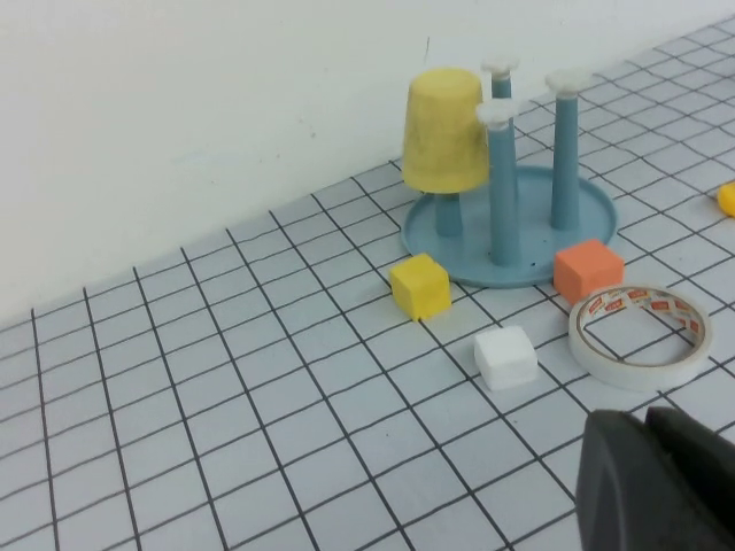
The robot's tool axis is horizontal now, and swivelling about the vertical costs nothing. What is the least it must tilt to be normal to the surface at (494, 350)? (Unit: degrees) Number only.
87
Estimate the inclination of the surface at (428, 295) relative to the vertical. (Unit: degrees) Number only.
4
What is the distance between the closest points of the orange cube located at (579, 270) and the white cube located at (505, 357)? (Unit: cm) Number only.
6.7
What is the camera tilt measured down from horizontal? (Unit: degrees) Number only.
36
